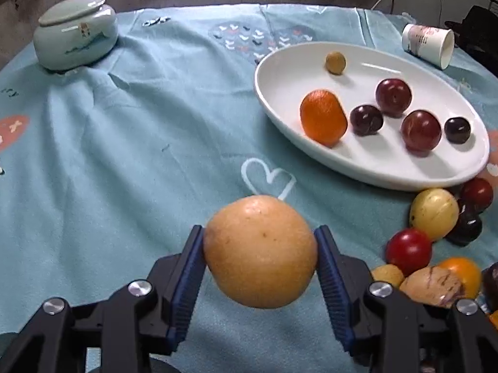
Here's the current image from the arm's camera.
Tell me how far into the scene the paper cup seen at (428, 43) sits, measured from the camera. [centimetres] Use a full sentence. Looking through the camera, the paper cup seen at (428, 43) is about 41.8 cm away.
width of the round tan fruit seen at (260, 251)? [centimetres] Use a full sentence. From the image, the width of the round tan fruit seen at (260, 251) is estimated at 4.0 cm.
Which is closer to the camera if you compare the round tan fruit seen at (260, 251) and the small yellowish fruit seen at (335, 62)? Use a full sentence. When the round tan fruit seen at (260, 251) and the small yellowish fruit seen at (335, 62) are compared by distance to the camera, the closer is the round tan fruit.
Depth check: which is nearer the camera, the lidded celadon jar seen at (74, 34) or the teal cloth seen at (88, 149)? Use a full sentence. Between the lidded celadon jar seen at (74, 34) and the teal cloth seen at (88, 149), the lens is nearest to the teal cloth.
